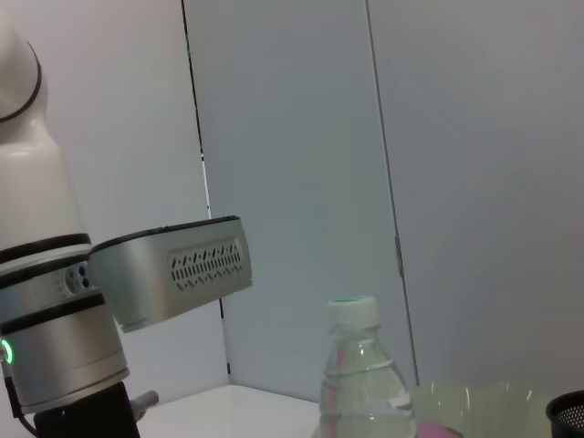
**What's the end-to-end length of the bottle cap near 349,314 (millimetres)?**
Approx. 31 millimetres.

